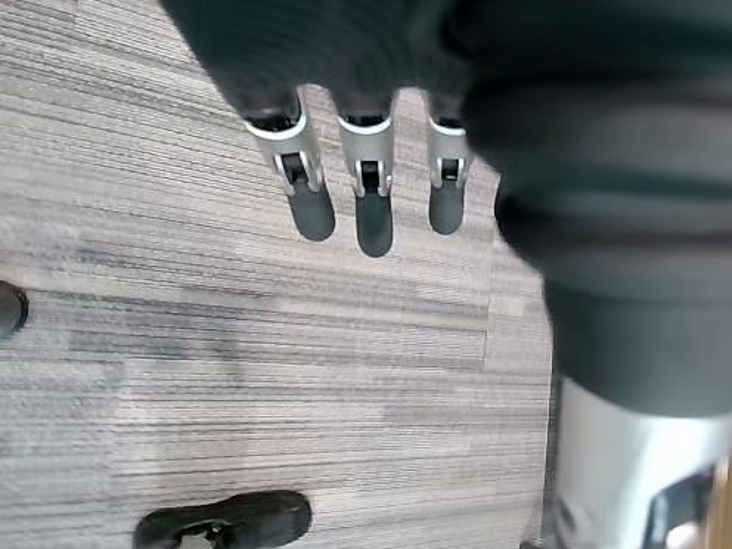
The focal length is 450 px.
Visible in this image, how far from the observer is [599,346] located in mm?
59

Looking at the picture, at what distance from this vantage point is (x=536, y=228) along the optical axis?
0.06 m

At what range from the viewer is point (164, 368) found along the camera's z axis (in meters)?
0.54

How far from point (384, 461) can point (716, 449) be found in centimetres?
61.0

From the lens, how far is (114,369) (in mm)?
523

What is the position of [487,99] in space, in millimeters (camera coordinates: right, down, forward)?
(16, -23, 58)

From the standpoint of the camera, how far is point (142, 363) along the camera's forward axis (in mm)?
531

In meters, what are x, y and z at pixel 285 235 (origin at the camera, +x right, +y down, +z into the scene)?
(-0.101, -0.050, 0.590)

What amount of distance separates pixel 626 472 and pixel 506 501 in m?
0.73

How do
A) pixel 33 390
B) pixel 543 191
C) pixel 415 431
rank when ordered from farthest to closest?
1. pixel 415 431
2. pixel 33 390
3. pixel 543 191

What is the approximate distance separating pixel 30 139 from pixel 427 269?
0.48 meters

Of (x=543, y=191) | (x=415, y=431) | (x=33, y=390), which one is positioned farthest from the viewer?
(x=415, y=431)

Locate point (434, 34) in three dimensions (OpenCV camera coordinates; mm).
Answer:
(10, -34, 64)

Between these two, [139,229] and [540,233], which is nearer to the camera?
[540,233]

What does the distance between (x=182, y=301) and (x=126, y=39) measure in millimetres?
301

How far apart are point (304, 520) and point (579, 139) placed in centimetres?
61.6

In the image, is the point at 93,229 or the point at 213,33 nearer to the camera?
the point at 213,33

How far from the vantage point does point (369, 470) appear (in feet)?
2.00

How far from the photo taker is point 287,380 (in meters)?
0.58

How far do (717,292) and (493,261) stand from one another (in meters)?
0.67

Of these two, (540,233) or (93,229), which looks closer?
(540,233)

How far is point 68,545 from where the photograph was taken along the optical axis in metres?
0.50

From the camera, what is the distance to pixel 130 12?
55.4cm
